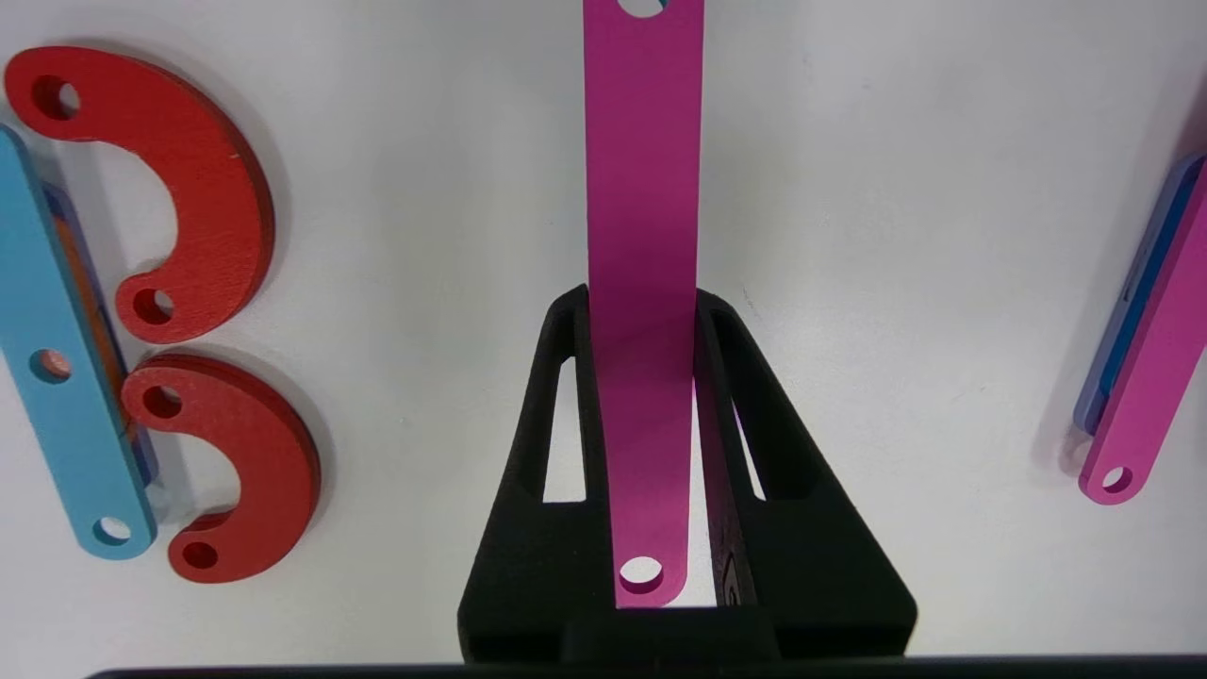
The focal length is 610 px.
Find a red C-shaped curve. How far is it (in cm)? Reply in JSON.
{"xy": [144, 111], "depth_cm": 13.9}
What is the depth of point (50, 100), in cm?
14.0
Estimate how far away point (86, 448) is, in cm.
16.1
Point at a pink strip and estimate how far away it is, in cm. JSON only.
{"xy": [643, 55], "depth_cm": 9.8}
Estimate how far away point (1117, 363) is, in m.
0.183
